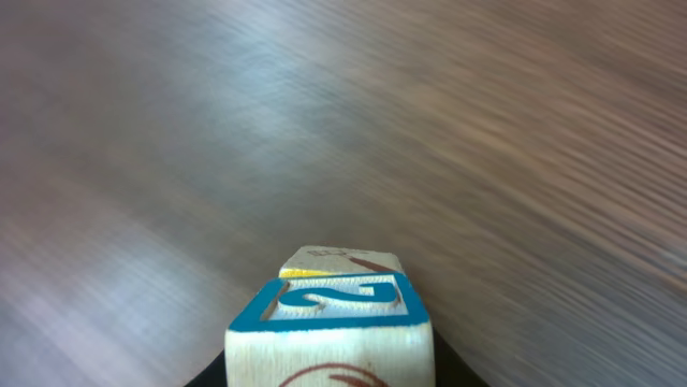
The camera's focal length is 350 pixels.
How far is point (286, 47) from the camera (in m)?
0.136
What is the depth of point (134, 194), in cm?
14.3
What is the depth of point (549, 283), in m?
0.117
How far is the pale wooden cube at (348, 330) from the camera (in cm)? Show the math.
Actual size ≈ 3.8 cm
Opposite edges: (228, 330), (432, 330)
Size in pixels = 432 − 228 = 204 px
Distance = focal length × actual size / size in pixels = 350 × 3.8 / 204 = 6.5 cm
